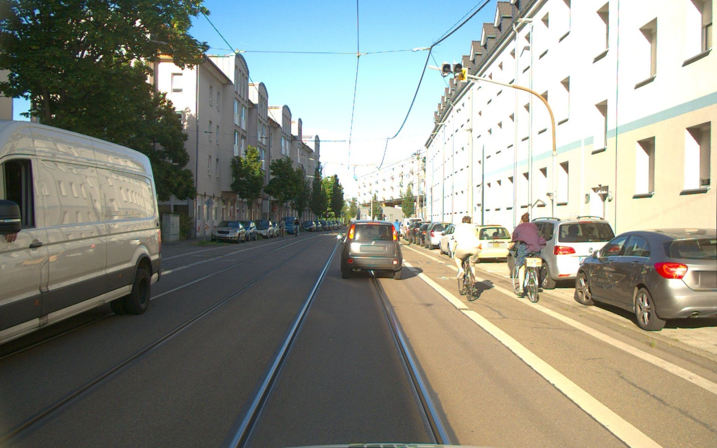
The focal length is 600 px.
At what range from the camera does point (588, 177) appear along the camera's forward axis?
68.9 feet

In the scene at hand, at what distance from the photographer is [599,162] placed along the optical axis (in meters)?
20.2

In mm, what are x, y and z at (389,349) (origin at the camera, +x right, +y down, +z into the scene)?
(301, 1491, 7287)

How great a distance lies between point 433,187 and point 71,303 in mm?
61739

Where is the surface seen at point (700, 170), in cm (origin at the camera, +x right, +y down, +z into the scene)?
(825, -116, 1479)

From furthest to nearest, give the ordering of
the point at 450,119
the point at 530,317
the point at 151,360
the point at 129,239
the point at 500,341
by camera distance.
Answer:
the point at 450,119 → the point at 530,317 → the point at 129,239 → the point at 500,341 → the point at 151,360

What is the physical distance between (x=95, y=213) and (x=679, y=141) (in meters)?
13.6

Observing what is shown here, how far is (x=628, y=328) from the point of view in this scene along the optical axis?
9372 millimetres

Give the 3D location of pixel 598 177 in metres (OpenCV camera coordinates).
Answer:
(7.83, -1.37, 20.15)

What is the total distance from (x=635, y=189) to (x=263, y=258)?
13.5 metres

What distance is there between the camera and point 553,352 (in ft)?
24.5

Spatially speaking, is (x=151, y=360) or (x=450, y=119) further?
(x=450, y=119)

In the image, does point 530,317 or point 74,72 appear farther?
point 74,72

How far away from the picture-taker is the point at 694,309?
27.8 feet

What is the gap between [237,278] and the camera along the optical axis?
15.9m

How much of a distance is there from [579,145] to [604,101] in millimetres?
2027

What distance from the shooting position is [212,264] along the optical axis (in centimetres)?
2051

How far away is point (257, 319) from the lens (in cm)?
941

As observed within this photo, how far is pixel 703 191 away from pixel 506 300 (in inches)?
225

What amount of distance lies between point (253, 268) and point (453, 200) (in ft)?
105

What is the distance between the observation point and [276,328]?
8.60 m

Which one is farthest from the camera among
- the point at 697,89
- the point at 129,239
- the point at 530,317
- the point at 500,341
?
the point at 697,89

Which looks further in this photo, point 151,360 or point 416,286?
point 416,286
